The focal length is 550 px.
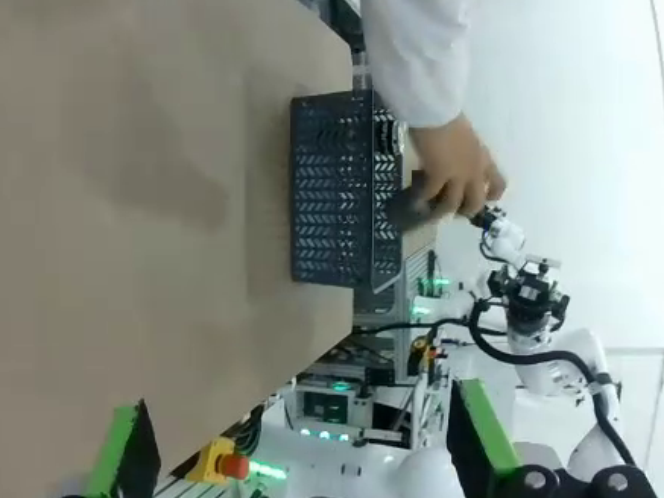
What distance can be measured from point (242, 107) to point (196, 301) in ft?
0.795

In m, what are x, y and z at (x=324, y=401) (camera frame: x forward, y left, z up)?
(2.848, 0.031, -0.805)

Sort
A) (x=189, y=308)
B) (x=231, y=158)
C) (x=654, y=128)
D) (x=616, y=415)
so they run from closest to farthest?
(x=189, y=308), (x=231, y=158), (x=616, y=415), (x=654, y=128)

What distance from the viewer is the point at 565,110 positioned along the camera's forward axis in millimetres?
3791

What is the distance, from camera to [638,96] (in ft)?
11.757

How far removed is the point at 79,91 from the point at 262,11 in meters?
0.373

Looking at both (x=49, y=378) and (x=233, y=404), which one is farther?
(x=233, y=404)

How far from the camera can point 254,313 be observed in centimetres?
70.4

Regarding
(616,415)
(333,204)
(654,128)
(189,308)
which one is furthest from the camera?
(654,128)

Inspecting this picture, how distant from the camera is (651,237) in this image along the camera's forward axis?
3.607 m

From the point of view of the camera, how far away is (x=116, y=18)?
1.377 feet

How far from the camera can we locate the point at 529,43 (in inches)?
151.42

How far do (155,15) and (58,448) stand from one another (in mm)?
395

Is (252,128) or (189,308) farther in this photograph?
(252,128)

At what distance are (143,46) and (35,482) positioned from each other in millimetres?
384

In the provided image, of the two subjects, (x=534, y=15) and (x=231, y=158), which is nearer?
(x=231, y=158)

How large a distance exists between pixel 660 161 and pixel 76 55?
13.623ft

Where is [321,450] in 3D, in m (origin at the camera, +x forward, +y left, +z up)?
(0.933, 0.014, -0.355)

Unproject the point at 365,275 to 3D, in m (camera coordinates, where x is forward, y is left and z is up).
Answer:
(0.769, -0.047, -0.037)

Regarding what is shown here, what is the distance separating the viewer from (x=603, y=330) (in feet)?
12.306

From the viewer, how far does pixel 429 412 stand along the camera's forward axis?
278.0 centimetres

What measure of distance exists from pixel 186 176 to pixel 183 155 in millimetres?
22

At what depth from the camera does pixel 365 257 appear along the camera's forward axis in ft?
2.513
